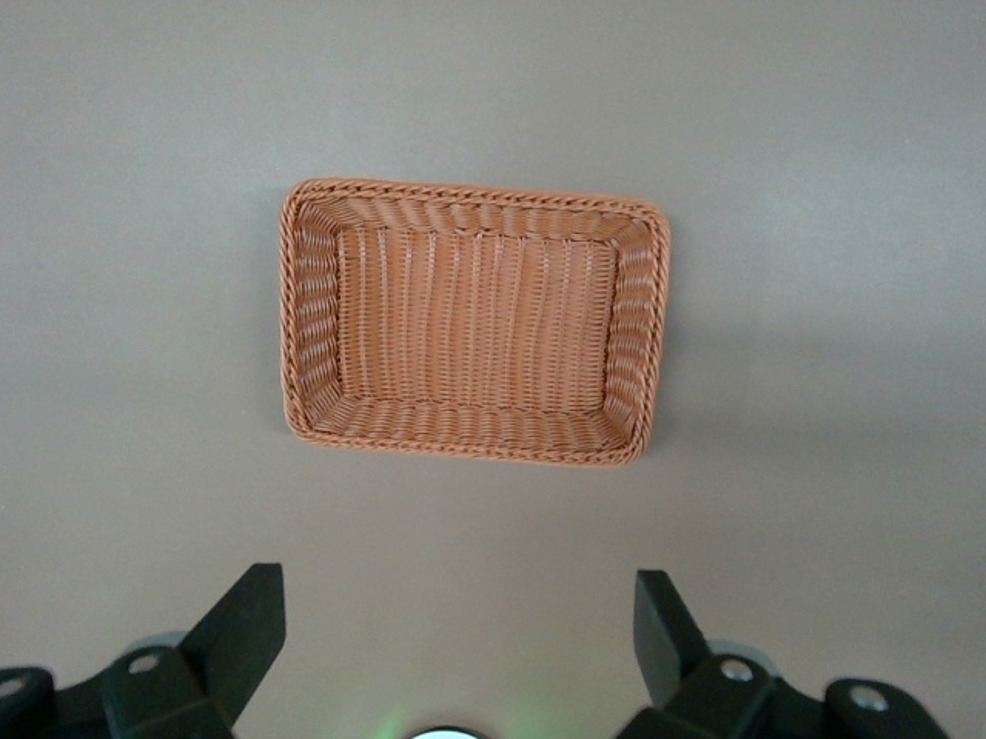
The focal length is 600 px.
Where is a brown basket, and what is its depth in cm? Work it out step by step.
Pixel: (473, 322)
Endpoints: (282, 308), (661, 335)
Size in the image = √((661 − 282)² + (335 − 308)²) = 380 px
Actual size ≈ 34.4 cm
Depth = focal length × actual size / size in the image = 600 × 34.4 / 380 = 54.3 cm
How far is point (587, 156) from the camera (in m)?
0.567
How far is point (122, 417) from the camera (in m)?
0.630
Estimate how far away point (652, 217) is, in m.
0.517
